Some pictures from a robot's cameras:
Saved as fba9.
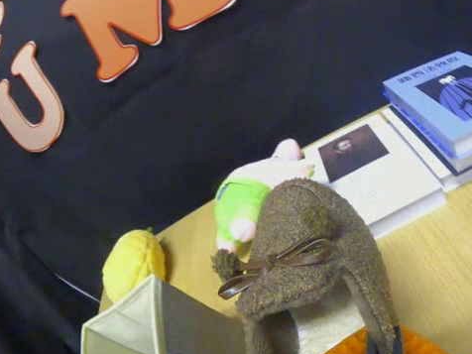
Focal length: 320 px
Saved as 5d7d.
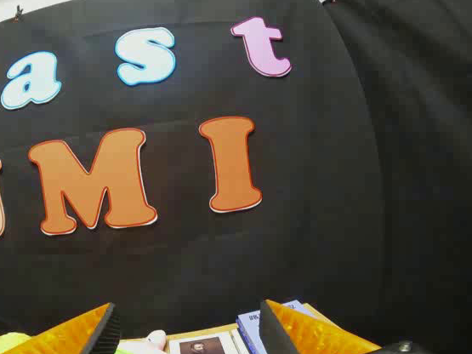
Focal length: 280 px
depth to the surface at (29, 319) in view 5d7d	61.2 centimetres
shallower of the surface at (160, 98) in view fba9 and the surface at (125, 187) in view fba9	the surface at (160, 98) in view fba9
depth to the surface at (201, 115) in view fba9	74.8 centimetres
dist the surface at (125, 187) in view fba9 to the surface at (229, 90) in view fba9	40.6 centimetres
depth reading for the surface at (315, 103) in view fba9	71.3 centimetres
